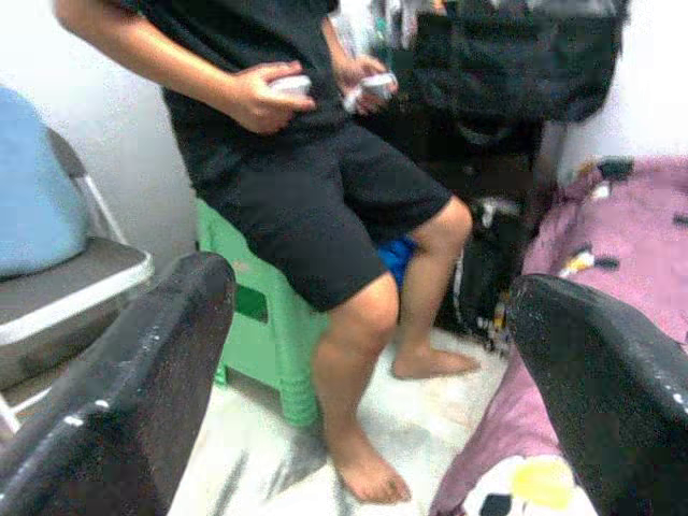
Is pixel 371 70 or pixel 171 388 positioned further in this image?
pixel 371 70

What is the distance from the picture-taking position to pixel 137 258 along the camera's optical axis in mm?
1056

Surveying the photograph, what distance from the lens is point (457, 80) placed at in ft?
3.419

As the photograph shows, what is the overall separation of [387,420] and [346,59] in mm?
845

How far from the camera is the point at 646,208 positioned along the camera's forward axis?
1.073m

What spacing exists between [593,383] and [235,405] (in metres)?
1.191

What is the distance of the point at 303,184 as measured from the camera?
76.9cm

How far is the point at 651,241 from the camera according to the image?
931mm

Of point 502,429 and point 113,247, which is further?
point 113,247

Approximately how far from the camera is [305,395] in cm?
102.9

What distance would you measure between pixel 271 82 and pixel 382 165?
0.957 feet

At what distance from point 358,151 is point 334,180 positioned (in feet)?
0.358

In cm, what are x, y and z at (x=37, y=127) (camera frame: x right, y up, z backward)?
(-74.3, 31.4, -105.8)

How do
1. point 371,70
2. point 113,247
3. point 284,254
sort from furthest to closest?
point 113,247 → point 371,70 → point 284,254

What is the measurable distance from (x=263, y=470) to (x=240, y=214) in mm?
595

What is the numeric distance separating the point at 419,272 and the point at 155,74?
665mm

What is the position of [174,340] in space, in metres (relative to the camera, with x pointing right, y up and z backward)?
(-0.027, -0.013, -0.069)

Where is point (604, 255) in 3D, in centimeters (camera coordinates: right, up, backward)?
(53.6, 0.4, -89.6)

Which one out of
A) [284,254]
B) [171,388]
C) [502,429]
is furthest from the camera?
[284,254]

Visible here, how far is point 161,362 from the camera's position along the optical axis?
0.064 metres

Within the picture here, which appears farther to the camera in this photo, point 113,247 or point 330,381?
point 113,247

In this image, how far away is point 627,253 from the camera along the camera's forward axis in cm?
89.7

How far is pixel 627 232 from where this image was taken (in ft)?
3.174
